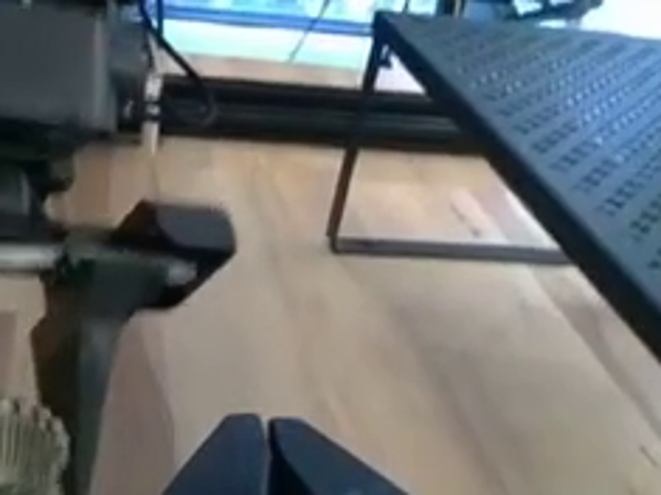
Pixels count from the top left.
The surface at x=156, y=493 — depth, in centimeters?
33.9 centimeters
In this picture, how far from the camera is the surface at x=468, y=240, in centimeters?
57.4 centimeters
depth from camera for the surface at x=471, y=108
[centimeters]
37.0 centimeters
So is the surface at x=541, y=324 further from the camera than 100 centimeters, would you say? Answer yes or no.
no
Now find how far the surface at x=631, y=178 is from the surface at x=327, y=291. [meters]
0.200 meters
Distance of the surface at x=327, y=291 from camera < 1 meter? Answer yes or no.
yes
